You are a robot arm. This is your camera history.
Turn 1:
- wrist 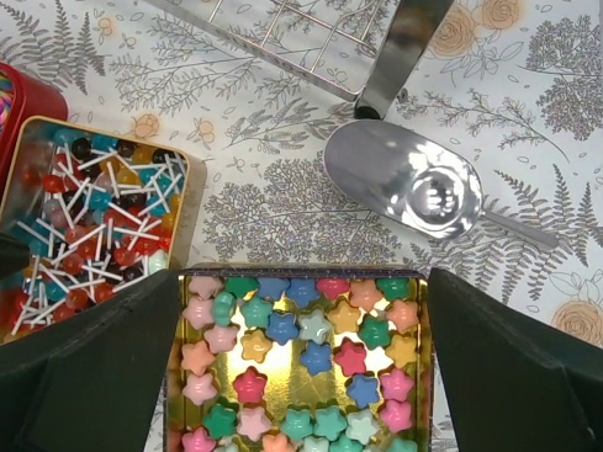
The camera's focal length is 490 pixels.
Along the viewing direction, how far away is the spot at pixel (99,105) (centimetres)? 36
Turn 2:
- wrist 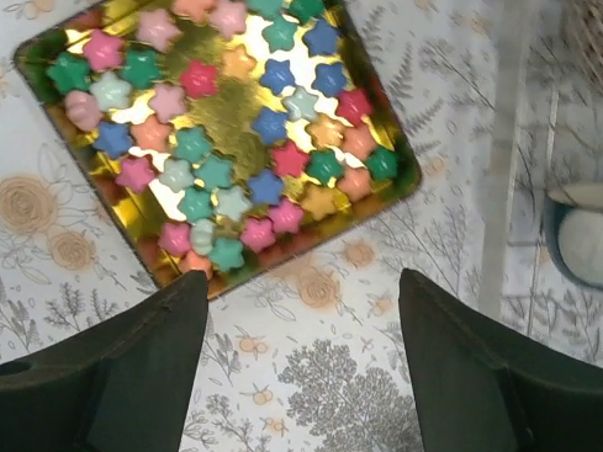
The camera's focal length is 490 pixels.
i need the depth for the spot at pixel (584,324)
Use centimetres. 38
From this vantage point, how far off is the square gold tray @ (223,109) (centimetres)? 30
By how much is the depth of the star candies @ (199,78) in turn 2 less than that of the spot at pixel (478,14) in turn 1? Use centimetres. 6
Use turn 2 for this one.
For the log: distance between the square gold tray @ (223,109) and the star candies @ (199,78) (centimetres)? 2
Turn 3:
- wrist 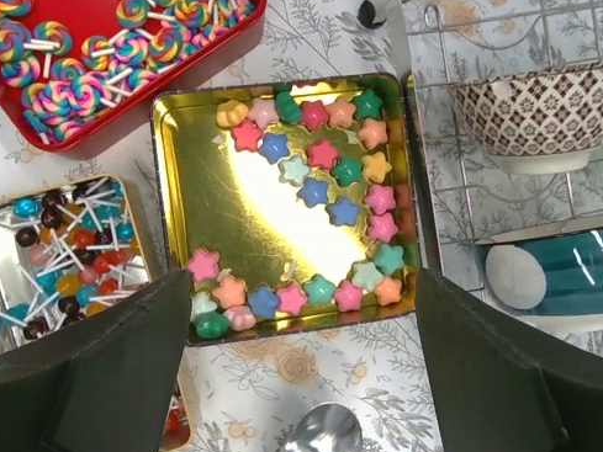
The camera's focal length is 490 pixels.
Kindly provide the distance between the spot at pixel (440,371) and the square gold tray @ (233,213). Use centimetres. 26
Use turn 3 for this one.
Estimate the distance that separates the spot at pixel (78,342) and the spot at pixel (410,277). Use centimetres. 30
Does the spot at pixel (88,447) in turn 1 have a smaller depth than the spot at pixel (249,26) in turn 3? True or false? True.
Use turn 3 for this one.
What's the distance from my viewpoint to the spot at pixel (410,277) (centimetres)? 37
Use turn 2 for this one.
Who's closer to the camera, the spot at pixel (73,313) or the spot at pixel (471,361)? spot at pixel (471,361)
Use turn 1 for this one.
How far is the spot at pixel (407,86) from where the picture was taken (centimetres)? 35
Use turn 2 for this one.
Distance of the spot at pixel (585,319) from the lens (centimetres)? 38
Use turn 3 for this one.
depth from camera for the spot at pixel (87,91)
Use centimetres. 33
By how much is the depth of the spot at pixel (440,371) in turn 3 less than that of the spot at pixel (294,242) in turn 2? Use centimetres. 19
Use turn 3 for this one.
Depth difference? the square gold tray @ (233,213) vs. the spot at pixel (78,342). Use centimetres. 28
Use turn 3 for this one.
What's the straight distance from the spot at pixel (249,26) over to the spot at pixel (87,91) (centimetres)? 12
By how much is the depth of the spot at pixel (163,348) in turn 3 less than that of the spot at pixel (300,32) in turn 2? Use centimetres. 17
